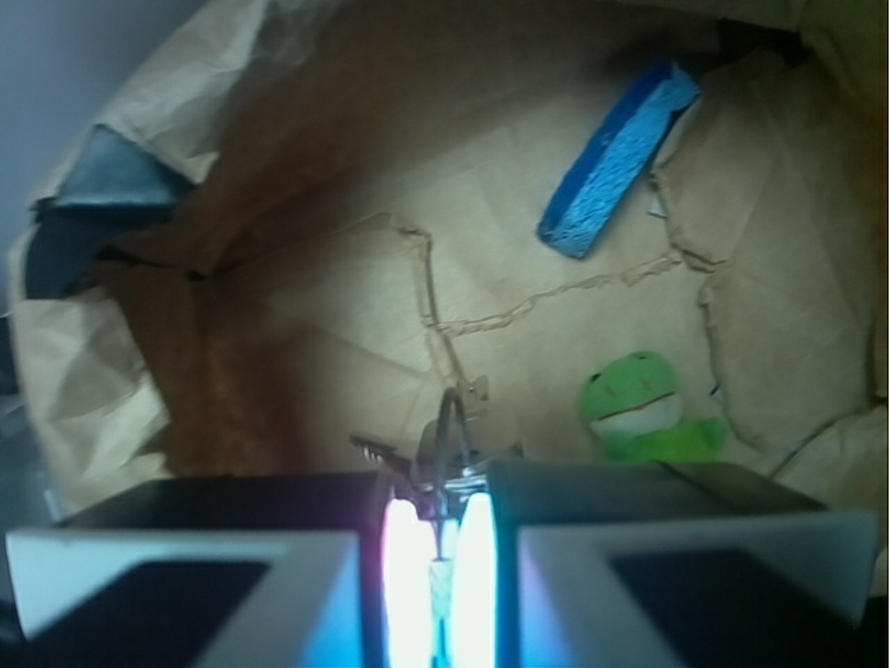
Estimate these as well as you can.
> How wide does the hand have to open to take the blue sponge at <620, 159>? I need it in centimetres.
About 2.2 cm.
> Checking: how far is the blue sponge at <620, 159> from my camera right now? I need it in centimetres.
About 15.6 cm.
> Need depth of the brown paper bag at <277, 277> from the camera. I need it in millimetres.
About 198 mm.
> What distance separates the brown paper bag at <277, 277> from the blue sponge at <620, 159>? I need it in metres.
About 0.143 m.
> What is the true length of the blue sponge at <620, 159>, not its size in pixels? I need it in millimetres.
About 75 mm.
